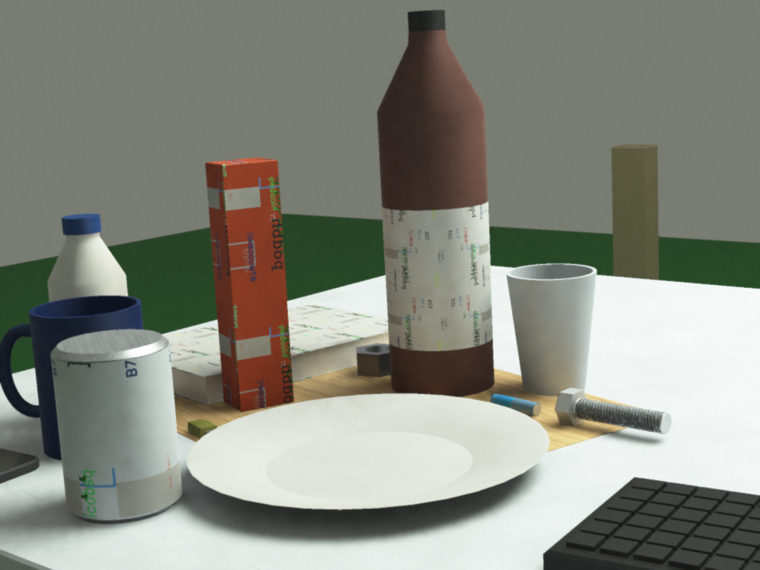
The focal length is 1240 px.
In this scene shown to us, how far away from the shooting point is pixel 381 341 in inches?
45.52

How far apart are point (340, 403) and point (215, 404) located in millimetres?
131

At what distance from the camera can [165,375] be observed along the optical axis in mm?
785

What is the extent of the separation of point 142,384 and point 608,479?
30.6cm

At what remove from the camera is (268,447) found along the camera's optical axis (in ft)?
2.921

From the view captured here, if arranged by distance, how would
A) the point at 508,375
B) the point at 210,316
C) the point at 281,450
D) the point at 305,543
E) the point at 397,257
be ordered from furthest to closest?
the point at 210,316 > the point at 508,375 > the point at 397,257 > the point at 281,450 > the point at 305,543

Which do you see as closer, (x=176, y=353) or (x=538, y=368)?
(x=538, y=368)

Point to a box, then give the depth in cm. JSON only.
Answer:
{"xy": [250, 282], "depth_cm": 99.6}

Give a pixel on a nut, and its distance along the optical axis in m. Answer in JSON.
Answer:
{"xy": [373, 360], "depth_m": 1.093}

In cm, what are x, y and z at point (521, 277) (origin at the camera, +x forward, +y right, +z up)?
(99.4, 11.3, 0.6)

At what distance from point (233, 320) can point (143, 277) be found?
4477 millimetres

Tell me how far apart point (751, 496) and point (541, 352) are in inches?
11.69

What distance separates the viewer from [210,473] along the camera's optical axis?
2.675ft

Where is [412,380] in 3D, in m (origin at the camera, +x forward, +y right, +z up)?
(1.024, 0.027, -0.078)

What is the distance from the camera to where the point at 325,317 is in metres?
1.235

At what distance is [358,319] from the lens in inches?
47.90

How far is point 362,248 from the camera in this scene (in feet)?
19.252

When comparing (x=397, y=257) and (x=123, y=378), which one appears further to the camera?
(x=397, y=257)

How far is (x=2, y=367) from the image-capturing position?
94.7cm
